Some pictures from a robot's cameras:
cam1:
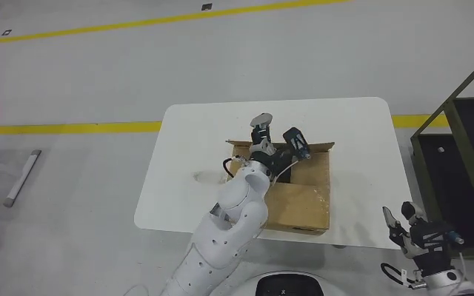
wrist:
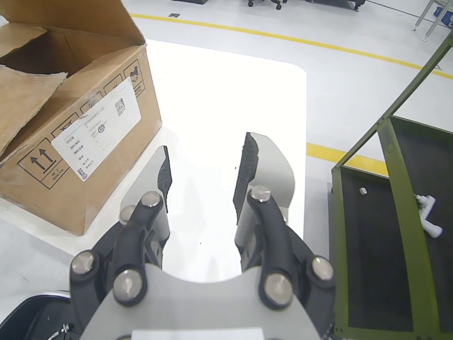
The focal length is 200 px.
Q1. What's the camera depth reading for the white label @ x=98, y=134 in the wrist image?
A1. 9.6in

